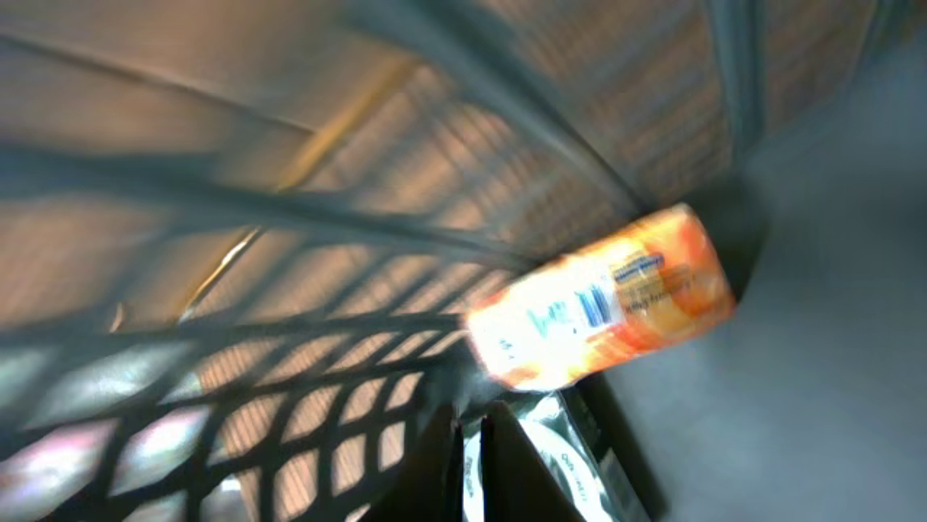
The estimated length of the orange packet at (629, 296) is 8 centimetres.
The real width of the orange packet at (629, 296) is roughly 4 centimetres.
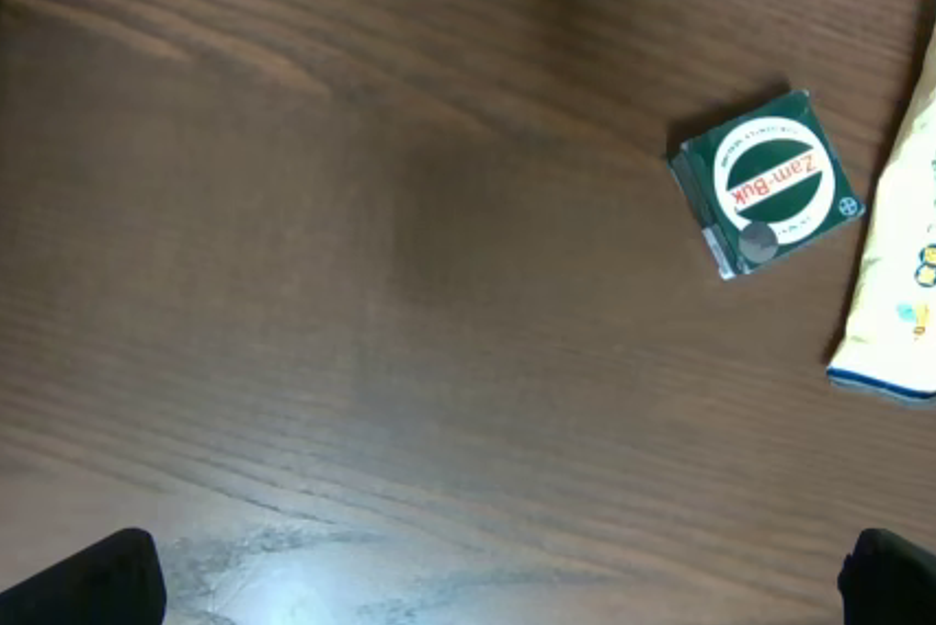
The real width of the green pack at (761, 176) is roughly 6 centimetres.
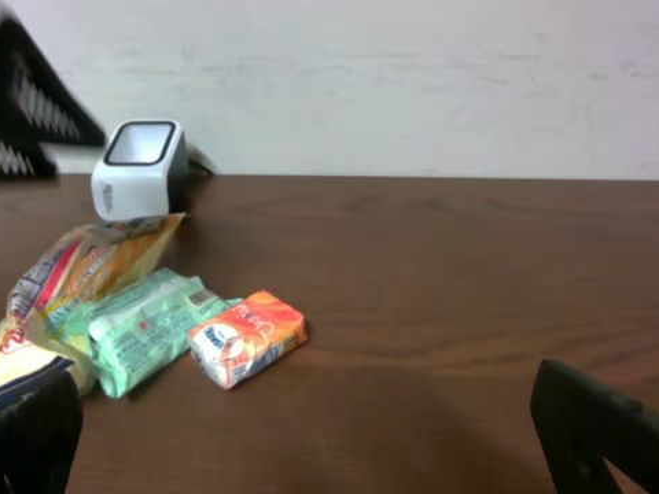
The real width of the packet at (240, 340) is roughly 5 centimetres.
